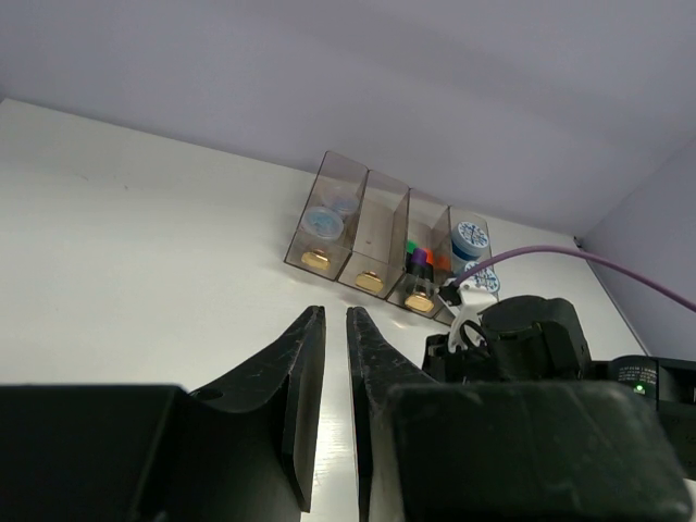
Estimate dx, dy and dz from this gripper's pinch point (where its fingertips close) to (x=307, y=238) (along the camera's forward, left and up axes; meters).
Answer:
(0.419, 0.053, 0.054)

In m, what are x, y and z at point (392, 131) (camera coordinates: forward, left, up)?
(0.728, -0.070, 0.233)

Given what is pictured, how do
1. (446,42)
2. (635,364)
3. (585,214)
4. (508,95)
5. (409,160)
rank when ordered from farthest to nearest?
(585,214) → (409,160) → (508,95) → (446,42) → (635,364)

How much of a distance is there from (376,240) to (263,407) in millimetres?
649

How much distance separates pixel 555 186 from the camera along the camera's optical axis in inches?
34.49

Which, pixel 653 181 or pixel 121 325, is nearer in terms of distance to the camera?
pixel 121 325

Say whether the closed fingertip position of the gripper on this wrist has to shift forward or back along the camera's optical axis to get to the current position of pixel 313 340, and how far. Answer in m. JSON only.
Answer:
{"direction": "back", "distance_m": 0.030}

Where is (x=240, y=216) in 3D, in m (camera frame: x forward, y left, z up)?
(0.619, 0.160, 0.073)

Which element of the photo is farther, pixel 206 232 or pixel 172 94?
pixel 172 94

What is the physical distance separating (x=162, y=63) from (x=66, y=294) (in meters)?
0.35

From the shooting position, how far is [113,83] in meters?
0.61

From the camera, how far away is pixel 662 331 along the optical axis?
82.1 centimetres

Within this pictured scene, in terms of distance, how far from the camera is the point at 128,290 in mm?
475

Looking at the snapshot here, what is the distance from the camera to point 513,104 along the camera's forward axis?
71.9cm

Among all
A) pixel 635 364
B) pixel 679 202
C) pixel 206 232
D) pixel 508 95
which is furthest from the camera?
pixel 679 202

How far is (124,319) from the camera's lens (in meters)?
0.45

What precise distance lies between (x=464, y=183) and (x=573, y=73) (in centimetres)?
25.4

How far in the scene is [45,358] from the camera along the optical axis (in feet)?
1.30

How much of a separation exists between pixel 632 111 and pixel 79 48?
0.90 m

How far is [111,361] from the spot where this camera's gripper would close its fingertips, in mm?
363

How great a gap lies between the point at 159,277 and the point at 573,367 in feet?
1.44

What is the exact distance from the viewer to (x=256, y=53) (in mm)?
603

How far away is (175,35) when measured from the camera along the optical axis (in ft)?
1.87

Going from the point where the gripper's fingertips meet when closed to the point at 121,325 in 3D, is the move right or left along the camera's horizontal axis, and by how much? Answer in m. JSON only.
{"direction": "left", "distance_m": 0.237}

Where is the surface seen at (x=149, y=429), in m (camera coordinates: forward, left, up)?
(0.034, 0.016, -0.013)

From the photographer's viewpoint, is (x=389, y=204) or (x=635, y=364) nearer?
(x=635, y=364)

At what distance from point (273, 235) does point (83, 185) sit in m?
0.25
